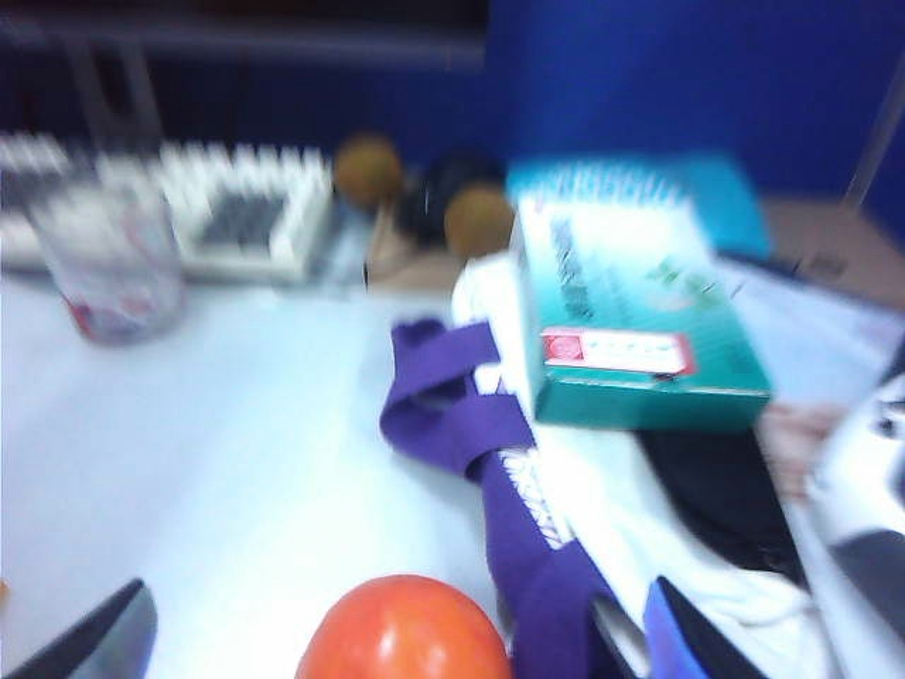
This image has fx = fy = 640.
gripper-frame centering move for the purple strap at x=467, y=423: right 0.3 inches; down 4.6 inches
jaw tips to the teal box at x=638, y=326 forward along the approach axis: 8.3 inches
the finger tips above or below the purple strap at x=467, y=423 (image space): below
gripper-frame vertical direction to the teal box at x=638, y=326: down
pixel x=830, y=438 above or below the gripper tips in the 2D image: above
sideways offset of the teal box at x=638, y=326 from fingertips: right 3.6 inches
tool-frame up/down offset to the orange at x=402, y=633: down 4.5 inches
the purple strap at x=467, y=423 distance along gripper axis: 7.2 inches
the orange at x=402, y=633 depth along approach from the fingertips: 2.7 inches
